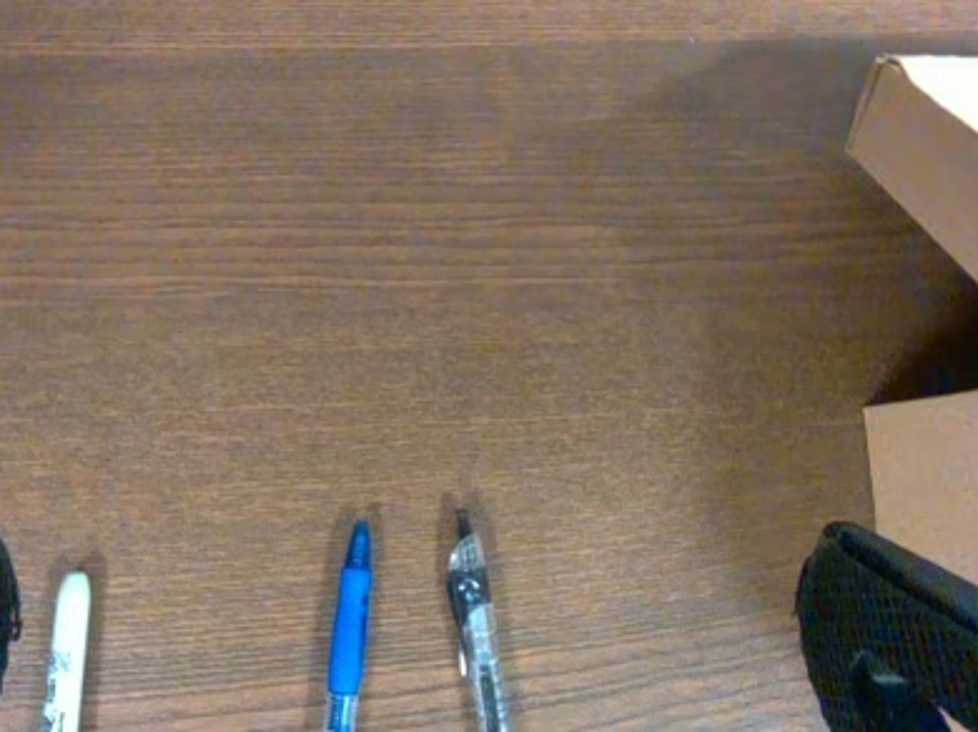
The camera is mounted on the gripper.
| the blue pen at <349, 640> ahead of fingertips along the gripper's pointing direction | 12.6 centimeters |
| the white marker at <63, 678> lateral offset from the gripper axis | Left by 12.1 centimeters |
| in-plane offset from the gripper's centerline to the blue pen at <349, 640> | Left by 2.4 centimeters, then down by 16.1 centimeters |
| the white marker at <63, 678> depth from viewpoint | 27.3 centimeters |
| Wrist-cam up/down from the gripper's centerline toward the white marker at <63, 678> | Down |
